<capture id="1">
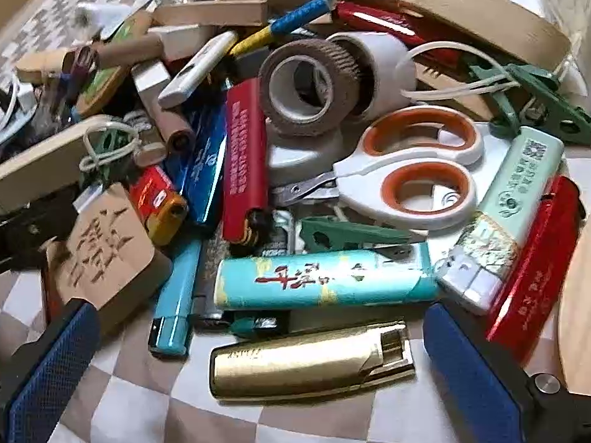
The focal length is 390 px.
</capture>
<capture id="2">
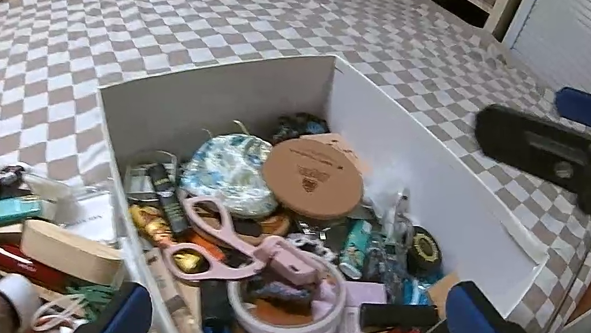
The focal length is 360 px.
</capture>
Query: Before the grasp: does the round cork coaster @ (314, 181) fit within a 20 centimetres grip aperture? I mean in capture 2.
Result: Yes
